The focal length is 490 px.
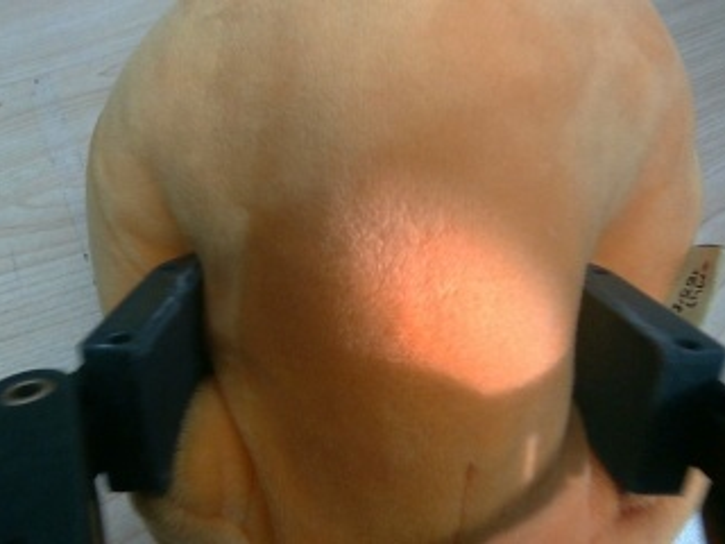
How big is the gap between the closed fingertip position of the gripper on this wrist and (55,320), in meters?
0.098

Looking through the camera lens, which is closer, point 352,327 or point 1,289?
point 352,327

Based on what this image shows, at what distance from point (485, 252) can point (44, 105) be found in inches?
7.29

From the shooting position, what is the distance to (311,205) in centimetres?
7.2

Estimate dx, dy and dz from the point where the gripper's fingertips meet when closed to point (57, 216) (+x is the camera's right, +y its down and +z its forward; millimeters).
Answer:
(-104, -26, 43)

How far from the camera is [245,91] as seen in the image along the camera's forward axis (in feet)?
0.251

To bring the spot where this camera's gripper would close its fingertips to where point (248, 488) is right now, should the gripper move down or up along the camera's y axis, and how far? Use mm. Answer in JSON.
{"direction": "down", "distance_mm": 27}

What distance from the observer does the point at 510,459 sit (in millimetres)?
72

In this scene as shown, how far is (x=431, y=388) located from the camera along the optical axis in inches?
2.73

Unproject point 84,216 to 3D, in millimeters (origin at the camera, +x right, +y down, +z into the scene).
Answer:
(-92, -18, 156)

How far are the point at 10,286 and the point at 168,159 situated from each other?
10.2cm

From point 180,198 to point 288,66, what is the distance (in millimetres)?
29

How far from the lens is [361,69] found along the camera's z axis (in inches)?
2.84

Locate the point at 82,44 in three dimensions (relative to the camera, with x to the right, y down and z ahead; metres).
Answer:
(-0.115, -0.094, 0.194)

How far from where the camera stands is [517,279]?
2.87 inches

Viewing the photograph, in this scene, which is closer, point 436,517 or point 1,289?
point 436,517

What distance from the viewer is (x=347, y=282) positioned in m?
0.070

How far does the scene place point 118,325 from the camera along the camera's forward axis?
0.223 ft

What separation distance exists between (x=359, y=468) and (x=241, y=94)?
60 mm

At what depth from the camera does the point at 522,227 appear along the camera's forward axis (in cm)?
7.4

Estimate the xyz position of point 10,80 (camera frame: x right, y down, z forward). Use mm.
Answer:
(-139, -76, 184)

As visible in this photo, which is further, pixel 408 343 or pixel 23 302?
pixel 23 302

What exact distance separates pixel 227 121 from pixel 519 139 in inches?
1.78

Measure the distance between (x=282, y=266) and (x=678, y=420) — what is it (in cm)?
5.9

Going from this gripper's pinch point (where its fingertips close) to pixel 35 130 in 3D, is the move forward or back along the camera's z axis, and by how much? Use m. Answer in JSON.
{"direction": "forward", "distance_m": 0.059}
